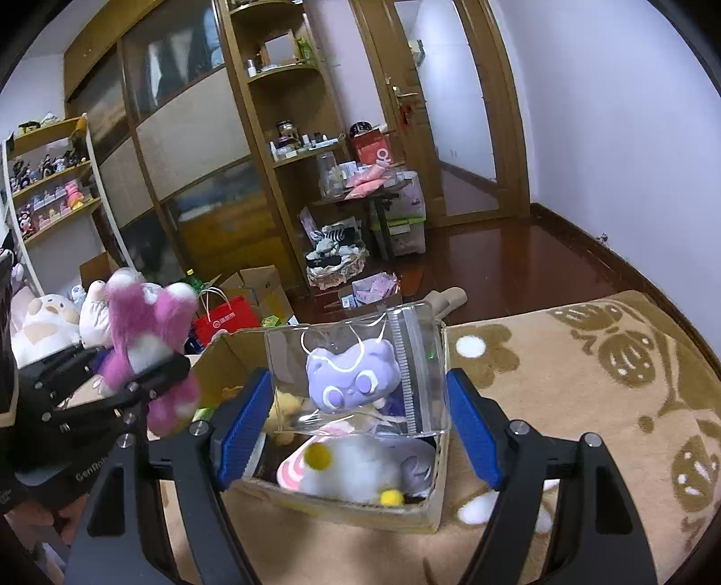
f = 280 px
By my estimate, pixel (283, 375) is 0.13 m from the camera.
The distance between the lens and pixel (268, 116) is 1.06 m.
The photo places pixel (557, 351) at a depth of 0.26 m.
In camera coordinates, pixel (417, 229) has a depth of 1.44 m.
